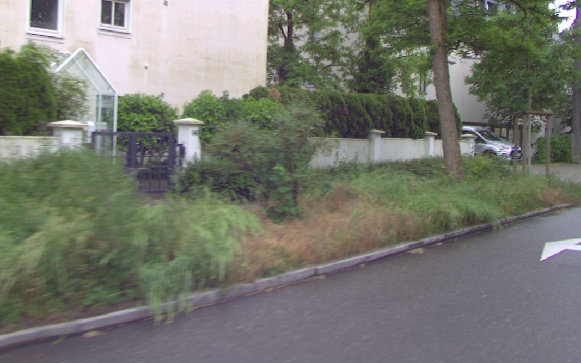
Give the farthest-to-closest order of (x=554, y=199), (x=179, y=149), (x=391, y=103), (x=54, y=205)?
(x=391, y=103) → (x=554, y=199) → (x=179, y=149) → (x=54, y=205)

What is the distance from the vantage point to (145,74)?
15058mm

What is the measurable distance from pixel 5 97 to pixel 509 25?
1355cm

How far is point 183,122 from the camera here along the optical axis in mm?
10828

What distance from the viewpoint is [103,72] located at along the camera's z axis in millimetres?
14129

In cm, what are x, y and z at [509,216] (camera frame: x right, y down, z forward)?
(358, 53, 984)

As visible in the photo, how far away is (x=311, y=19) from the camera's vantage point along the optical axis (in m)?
24.6

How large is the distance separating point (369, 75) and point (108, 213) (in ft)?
54.9

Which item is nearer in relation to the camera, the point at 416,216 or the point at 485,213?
the point at 416,216

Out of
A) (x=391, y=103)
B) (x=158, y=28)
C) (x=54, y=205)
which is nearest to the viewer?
(x=54, y=205)

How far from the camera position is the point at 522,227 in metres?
9.44

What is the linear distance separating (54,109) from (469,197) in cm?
705

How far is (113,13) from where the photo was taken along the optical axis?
46.8 ft

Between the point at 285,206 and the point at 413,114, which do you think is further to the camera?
the point at 413,114

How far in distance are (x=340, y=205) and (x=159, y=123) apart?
6624 mm

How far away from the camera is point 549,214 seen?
456 inches

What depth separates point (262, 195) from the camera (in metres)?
7.22

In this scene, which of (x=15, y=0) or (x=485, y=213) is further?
(x=15, y=0)

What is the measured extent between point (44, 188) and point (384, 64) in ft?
64.2

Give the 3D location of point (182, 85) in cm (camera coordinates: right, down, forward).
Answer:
(-328, -279, 1601)

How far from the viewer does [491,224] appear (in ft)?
30.7

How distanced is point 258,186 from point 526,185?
21.8 feet

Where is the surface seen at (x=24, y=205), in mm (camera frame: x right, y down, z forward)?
(-2669, 255, 5141)
